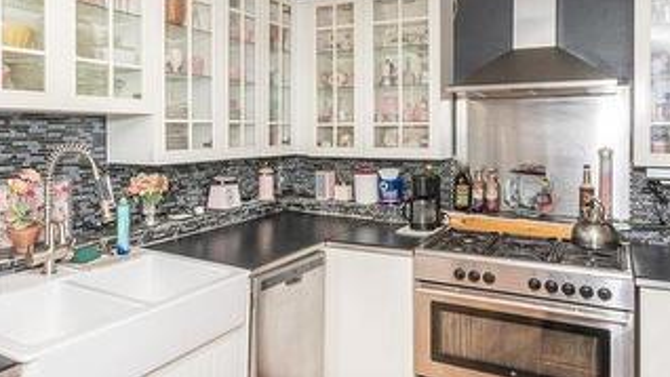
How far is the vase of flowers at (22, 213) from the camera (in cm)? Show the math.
Edges: (25, 168), (23, 258)
Actual span ≈ 33.1 cm
Span in the image = √((25 - 23)² + (258 - 168)²) = 90 px
Focal length ≈ 530 px
Distance = focal length × actual span / span in the image = 530 × 33.1 / 90 = 194.9 cm
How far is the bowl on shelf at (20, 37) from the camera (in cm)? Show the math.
Edges: (2, 33), (37, 33)
Actual span ≈ 11.6 cm
Span in the image = 37 - 2 = 35 px
Distance = focal length × actual span / span in the image = 530 × 11.6 / 35 = 175.7 cm
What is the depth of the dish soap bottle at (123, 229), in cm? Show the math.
Edges: (123, 196), (123, 255)
Actual span ≈ 23.9 cm
Span in the image = 255 - 196 = 59 px
Distance = focal length × actual span / span in the image = 530 × 23.9 / 59 = 214.7 cm
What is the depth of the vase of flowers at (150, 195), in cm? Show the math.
Edges: (147, 172), (147, 225)
Actual span ≈ 24.7 cm
Span in the image = 225 - 172 = 53 px
Distance = focal length × actual span / span in the image = 530 × 24.7 / 53 = 247.0 cm
